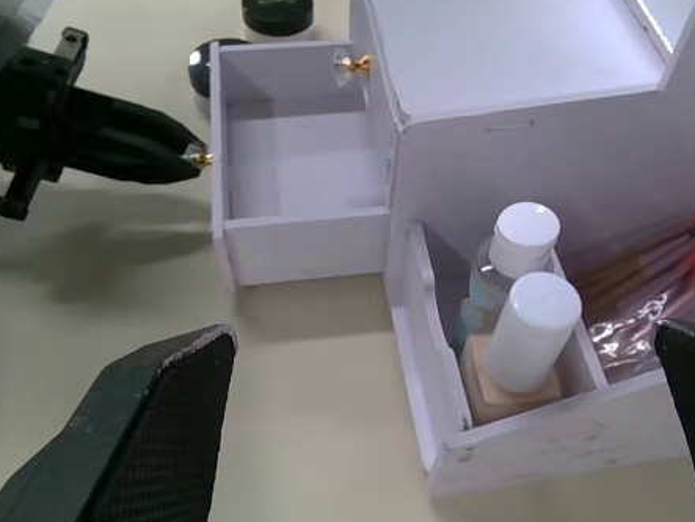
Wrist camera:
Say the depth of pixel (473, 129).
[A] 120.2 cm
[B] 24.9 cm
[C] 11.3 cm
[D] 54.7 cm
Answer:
[B] 24.9 cm
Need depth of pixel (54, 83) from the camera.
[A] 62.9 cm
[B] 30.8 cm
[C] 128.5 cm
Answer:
[B] 30.8 cm
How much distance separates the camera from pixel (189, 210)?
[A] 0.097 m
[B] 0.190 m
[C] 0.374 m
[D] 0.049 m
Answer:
[C] 0.374 m
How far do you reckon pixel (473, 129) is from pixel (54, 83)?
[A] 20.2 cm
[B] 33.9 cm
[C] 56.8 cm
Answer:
[A] 20.2 cm
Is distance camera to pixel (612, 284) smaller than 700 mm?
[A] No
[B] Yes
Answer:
[B] Yes
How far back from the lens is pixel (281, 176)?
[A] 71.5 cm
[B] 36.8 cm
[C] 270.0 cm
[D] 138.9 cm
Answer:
[B] 36.8 cm
